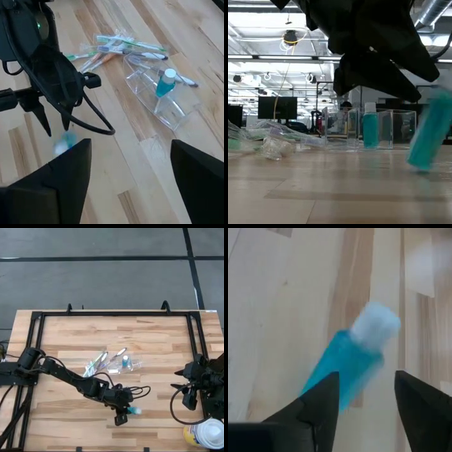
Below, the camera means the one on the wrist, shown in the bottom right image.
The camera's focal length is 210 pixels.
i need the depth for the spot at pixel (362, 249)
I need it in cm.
23 centimeters
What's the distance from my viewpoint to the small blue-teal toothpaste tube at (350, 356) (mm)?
108 millimeters
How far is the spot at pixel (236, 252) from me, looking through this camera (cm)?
19 centimeters
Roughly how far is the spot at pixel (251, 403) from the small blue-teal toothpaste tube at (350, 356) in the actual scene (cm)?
9 centimeters
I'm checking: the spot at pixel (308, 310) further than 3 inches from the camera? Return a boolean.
True
